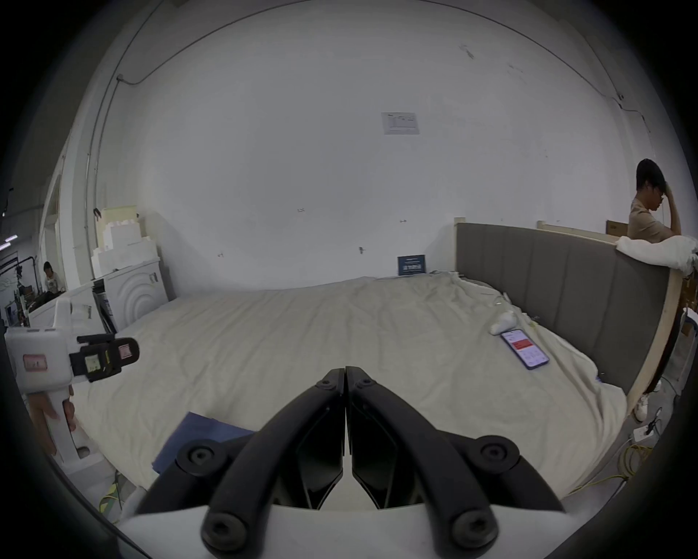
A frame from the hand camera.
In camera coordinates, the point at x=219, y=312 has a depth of 92.2 centimeters.
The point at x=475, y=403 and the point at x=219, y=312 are 110.5 centimeters apart.
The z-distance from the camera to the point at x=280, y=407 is 38.7 centimeters.
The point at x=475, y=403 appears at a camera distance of 32.7 centimeters.
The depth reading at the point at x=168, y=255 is 127.9 centimeters.
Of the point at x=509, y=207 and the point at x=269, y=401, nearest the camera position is the point at x=269, y=401.
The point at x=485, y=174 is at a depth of 108.2 centimeters.
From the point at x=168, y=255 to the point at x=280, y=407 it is 168.9 centimeters.
